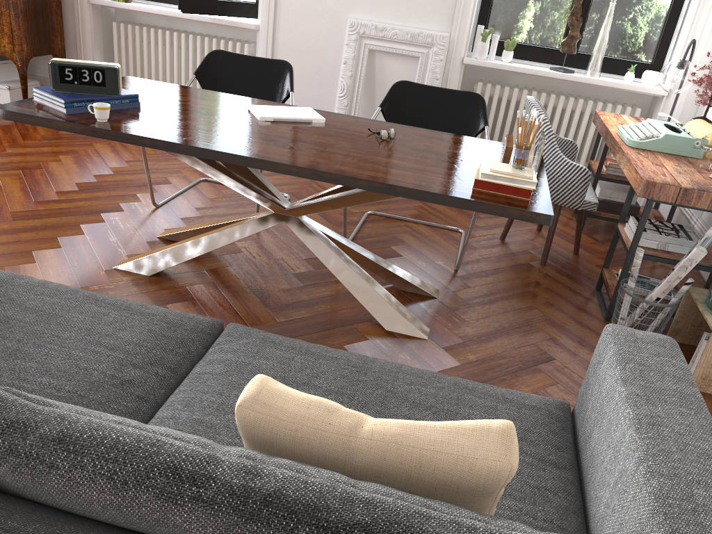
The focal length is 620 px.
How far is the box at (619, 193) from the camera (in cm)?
434.2
